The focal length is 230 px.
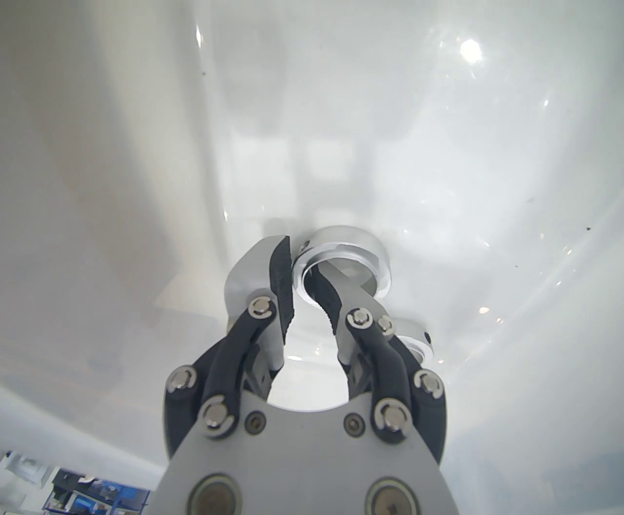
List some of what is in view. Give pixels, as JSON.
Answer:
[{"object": "metal ring", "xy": [351, 239]}]

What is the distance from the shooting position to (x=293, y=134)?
3.48 inches

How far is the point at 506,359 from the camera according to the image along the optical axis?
158 mm

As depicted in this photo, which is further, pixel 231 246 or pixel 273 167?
pixel 231 246

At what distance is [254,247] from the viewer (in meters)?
0.111

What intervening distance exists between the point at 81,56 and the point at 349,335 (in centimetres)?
13.8

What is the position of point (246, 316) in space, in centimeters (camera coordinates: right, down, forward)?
(-2.1, 2.0, 8.4)

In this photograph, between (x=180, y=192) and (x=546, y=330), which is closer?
(x=180, y=192)

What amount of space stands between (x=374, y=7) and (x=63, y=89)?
10.3cm

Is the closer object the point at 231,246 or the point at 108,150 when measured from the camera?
the point at 108,150

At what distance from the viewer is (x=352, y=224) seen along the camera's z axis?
4.28 inches

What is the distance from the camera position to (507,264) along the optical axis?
110 mm

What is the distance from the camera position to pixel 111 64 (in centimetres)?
8.0

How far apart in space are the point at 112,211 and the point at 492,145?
0.152 m

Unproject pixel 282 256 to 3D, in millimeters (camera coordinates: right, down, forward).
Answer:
(-11, -2, 113)

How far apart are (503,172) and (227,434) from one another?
0.126m

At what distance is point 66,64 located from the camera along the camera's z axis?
0.223ft

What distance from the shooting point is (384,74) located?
0.238ft
